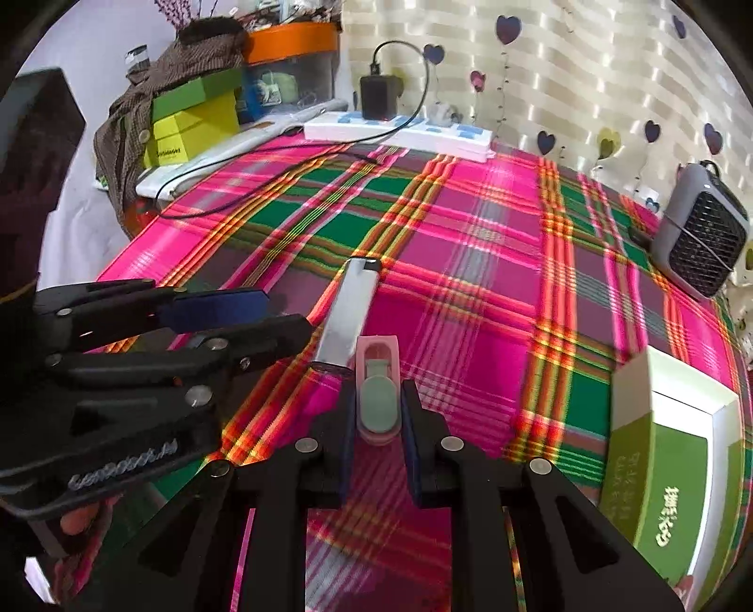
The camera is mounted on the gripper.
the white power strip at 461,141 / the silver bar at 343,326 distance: 28 cm.
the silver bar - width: 2 cm.
